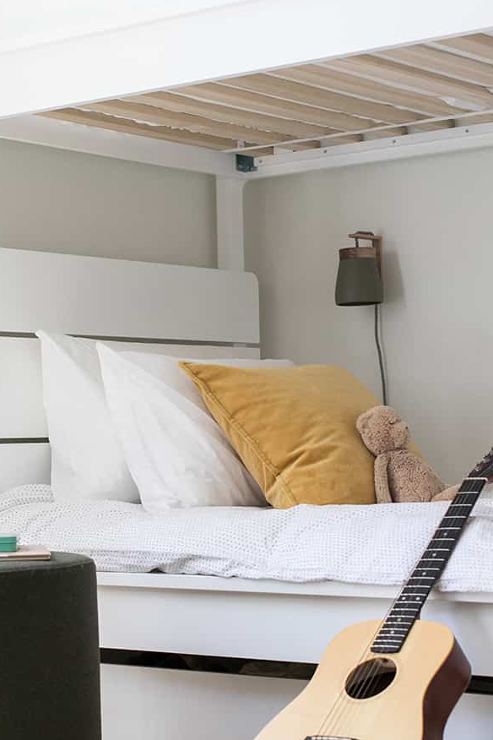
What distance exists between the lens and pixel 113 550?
266 cm

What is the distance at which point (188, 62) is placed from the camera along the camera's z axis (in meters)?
2.58

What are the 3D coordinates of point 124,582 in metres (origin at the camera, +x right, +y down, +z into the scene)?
(-0.23, 0.40, 2.63)

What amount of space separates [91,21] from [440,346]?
1.37 meters

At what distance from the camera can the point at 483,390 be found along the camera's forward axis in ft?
11.7

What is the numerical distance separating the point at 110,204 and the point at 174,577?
1.39 m

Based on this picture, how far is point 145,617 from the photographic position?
263cm

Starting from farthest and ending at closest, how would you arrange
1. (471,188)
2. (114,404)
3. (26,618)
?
(471,188)
(114,404)
(26,618)

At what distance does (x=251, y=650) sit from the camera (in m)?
2.50

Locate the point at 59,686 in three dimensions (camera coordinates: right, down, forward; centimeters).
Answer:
(-29, 50, 220)

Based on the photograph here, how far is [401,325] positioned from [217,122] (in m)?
0.73

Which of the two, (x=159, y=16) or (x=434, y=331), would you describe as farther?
(x=434, y=331)

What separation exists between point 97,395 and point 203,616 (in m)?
0.72

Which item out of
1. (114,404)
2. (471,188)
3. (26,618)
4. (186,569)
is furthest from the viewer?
(471,188)

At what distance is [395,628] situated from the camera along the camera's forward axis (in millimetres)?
2206

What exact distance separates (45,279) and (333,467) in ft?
2.86

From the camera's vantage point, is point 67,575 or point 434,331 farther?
point 434,331

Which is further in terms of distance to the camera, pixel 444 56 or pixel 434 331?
pixel 434 331

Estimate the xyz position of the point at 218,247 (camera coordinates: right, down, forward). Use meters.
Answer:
(-0.08, -0.34, 3.95)

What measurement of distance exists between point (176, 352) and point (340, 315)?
562 mm

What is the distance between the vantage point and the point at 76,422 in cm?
311

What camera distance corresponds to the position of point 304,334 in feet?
12.8

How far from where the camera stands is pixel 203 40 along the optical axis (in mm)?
2566
